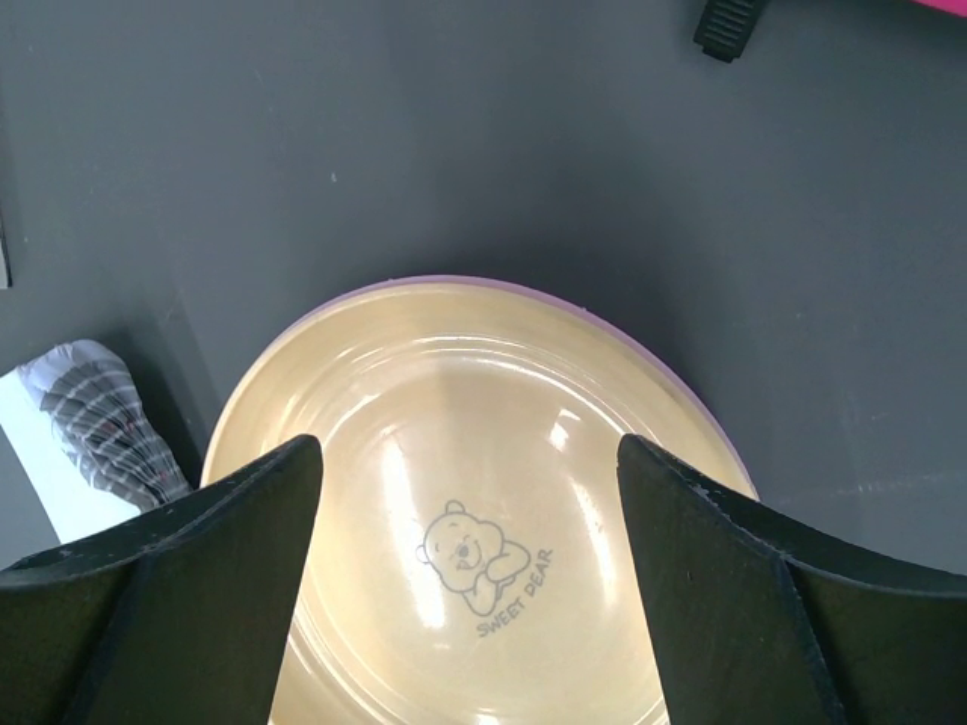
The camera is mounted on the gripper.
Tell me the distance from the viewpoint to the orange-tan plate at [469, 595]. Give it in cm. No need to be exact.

Somewhere near 21 cm.

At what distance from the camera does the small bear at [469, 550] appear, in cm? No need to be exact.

It's roughly 21 cm from the lens.

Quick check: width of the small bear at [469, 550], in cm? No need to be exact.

roughly 3 cm

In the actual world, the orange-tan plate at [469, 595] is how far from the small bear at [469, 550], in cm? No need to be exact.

Around 2 cm.

